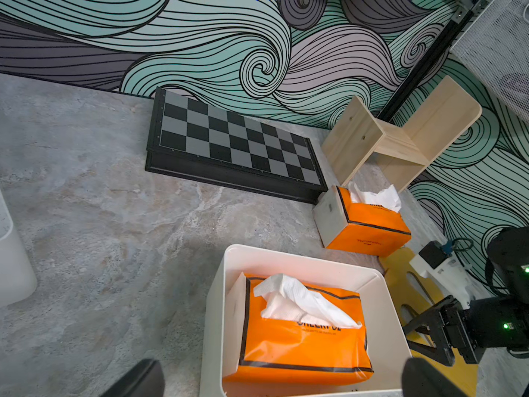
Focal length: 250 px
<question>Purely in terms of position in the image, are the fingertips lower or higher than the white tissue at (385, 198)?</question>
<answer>lower</answer>
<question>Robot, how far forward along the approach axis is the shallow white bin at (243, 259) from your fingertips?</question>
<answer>approx. 6.5 inches</answer>
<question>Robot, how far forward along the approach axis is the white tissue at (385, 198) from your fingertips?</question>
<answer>approx. 14.2 inches</answer>
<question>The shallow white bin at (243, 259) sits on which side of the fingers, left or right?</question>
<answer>left</answer>
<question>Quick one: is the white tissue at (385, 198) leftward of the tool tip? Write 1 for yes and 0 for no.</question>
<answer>0</answer>
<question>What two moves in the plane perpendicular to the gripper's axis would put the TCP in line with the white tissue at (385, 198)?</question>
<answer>7.2 inches right; 2.7 inches down</answer>
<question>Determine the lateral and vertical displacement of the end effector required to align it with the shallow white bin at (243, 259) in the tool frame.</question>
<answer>1.7 inches left; 2.4 inches down</answer>
